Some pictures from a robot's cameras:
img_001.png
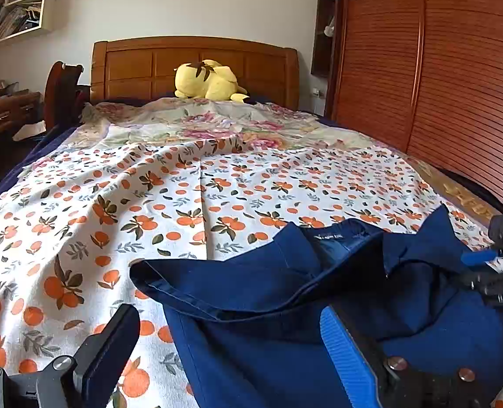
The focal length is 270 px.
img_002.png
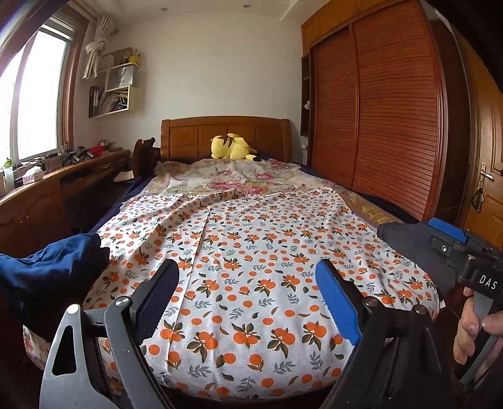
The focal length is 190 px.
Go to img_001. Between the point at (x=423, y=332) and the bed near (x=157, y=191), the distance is 443 mm.
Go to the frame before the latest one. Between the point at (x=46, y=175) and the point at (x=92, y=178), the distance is 153 mm.
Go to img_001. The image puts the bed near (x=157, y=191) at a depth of 453 mm.
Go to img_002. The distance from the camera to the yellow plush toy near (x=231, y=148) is 1714 mm.
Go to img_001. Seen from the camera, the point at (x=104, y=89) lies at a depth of 1375 mm.
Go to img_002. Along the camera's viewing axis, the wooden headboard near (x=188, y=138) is 1798 mm out.
